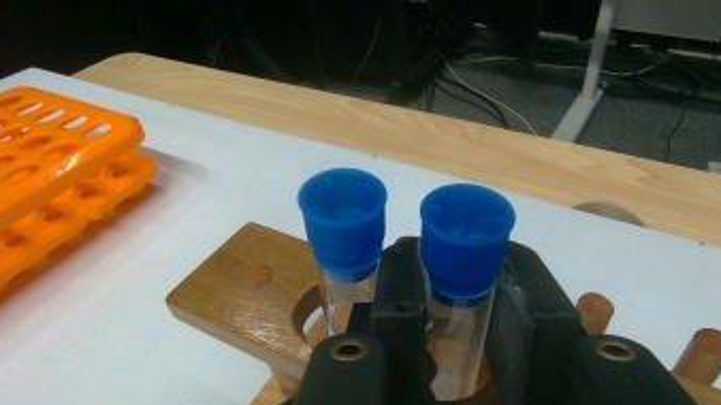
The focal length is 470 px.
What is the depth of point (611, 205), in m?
0.296
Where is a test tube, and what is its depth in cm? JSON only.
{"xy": [468, 212], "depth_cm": 7.0}
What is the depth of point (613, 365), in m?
0.065
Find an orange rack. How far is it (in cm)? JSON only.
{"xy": [52, 165], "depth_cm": 24.0}
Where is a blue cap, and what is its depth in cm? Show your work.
Position in the image: (342, 199)
Edges: (342, 169), (342, 280)
Size in the image = 280 - 169 = 111 px
Real size ≈ 1.9 cm
Depth = focal length × real size / size in the image = 470 × 1.9 / 111 = 8.0 cm
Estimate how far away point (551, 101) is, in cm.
160.8
